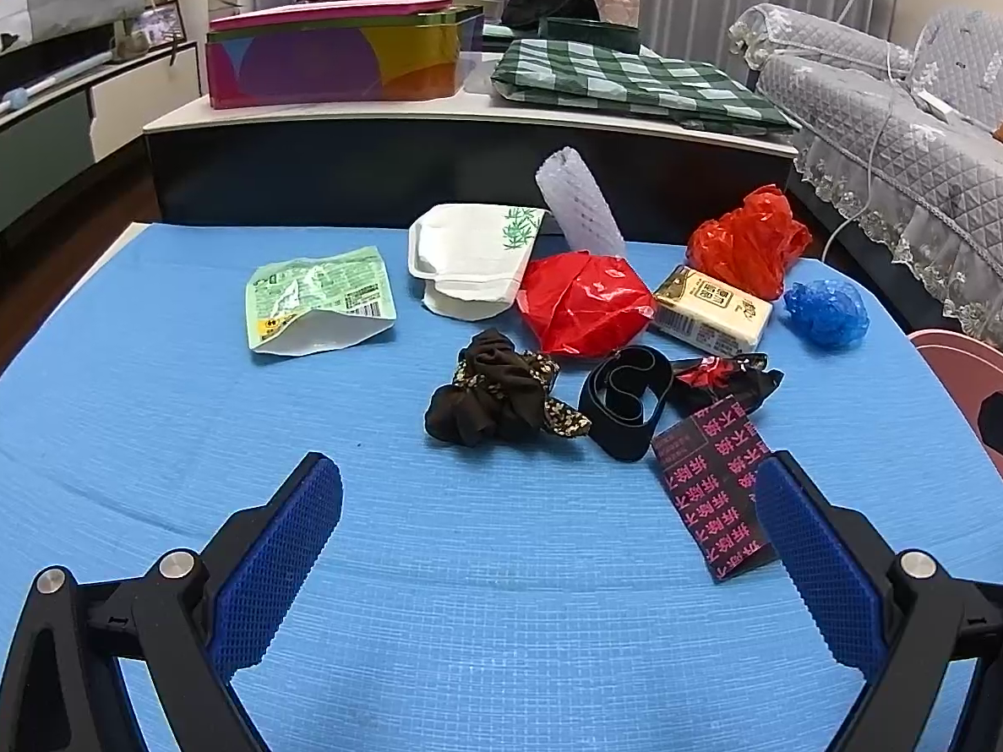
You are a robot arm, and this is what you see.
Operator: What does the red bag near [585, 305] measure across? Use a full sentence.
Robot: The real-world width of the red bag near [585, 305] is close to 0.080 m.
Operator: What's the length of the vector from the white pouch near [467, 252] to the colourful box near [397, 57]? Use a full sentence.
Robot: The estimated distance from the colourful box near [397, 57] to the white pouch near [467, 252] is 0.186 m.
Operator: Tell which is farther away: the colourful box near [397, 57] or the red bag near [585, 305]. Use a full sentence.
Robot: Comparing the colourful box near [397, 57] with the red bag near [585, 305], the object at greater depth is the colourful box.
